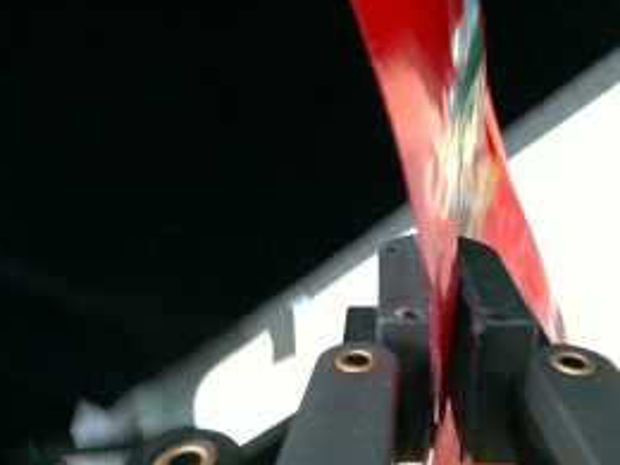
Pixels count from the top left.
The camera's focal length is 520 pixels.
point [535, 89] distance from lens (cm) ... 92.6
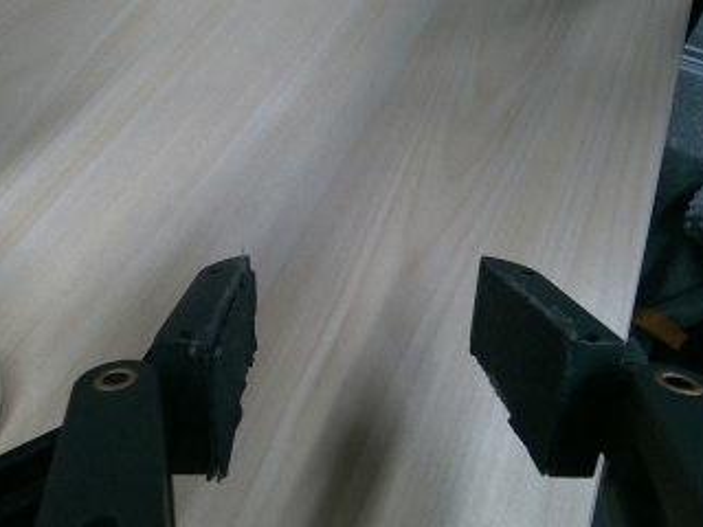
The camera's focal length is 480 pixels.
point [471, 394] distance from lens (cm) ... 14.2
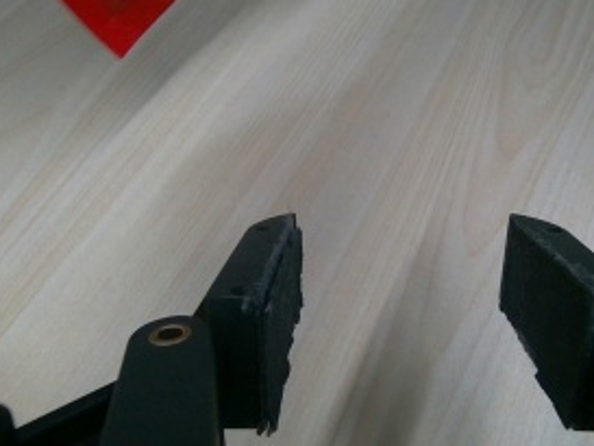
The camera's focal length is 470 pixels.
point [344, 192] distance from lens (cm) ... 16.7
